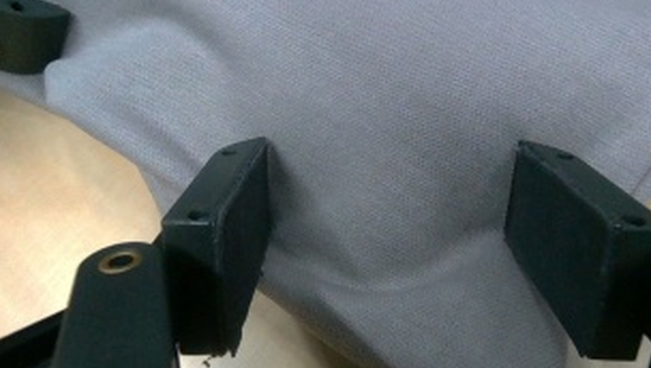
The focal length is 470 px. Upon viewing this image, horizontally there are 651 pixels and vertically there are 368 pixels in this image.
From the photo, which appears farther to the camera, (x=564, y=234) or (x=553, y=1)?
(x=553, y=1)

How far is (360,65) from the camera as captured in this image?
4.01 inches

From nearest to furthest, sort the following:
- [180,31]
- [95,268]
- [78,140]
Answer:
1. [95,268]
2. [180,31]
3. [78,140]

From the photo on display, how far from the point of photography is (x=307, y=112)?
100 millimetres

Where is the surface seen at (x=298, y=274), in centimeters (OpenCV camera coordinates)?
(-0.5, 1.8, 9.4)

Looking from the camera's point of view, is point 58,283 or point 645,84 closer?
point 645,84

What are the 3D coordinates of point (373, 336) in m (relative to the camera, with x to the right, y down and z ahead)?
(0.009, 0.028, 0.086)

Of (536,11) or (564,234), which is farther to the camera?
(536,11)

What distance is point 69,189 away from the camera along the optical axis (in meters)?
0.131

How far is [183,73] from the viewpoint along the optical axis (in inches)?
4.34

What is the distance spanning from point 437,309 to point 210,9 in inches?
3.37

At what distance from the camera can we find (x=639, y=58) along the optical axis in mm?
98

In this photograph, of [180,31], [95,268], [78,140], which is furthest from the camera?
[78,140]

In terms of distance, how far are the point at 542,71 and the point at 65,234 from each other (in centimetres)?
12.4

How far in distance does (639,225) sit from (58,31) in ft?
0.448

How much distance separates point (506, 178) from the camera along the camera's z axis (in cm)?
9.5

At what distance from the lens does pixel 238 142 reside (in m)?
0.103

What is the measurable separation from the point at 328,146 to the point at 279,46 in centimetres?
2.8

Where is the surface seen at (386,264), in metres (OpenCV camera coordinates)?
(0.012, 0.016, 0.092)

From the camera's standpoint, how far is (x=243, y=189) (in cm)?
7.9

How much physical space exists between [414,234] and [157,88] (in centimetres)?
6.8

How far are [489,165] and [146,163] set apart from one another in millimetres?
74

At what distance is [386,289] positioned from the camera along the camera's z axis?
0.091 m
